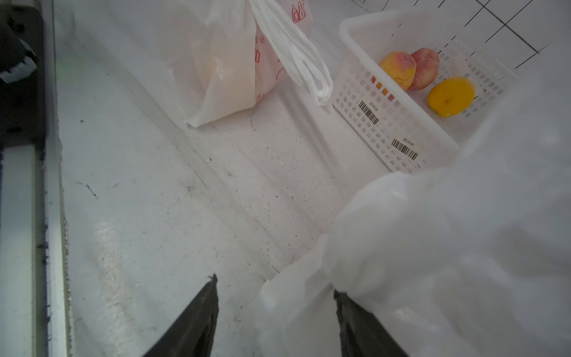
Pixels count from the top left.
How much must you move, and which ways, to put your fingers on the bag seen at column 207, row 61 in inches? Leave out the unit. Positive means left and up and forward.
3.0, 3.8, 6.8

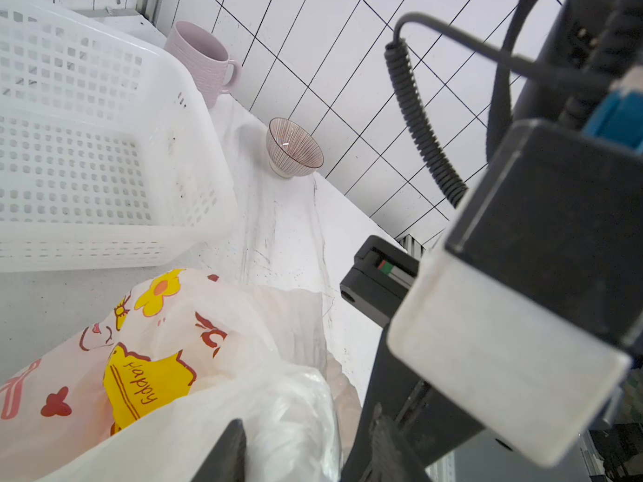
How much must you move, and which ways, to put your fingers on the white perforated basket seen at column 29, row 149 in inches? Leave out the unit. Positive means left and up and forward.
11.1, 1.2, 10.9

